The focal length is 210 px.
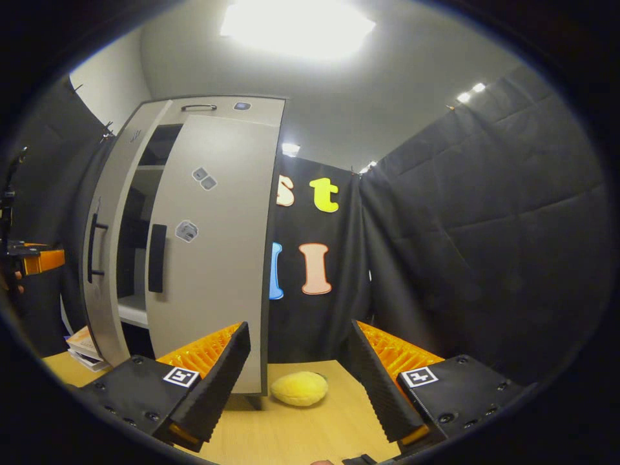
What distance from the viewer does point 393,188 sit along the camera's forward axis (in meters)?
1.073

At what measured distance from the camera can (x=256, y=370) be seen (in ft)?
1.281

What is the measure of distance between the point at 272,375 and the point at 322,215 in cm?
103.5

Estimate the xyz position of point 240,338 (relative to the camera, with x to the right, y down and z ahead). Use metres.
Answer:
(-0.049, 0.087, 0.126)

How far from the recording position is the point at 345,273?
1143 millimetres

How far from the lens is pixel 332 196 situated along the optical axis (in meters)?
1.338

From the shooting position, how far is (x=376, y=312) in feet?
3.452

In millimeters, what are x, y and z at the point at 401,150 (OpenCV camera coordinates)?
(524, -531, 1012)

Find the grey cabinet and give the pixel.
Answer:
(190,194)

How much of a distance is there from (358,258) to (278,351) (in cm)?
75.2

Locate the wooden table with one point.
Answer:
(299,436)

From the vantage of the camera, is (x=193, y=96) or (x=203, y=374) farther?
(x=193, y=96)

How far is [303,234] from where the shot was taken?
1144mm

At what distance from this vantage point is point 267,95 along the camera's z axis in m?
0.526

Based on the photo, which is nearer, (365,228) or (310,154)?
(365,228)

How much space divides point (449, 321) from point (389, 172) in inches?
36.97

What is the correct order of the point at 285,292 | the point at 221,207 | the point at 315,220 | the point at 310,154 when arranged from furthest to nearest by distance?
the point at 310,154
the point at 315,220
the point at 285,292
the point at 221,207

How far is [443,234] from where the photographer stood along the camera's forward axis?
28.51 inches

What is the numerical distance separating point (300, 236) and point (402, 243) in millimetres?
543
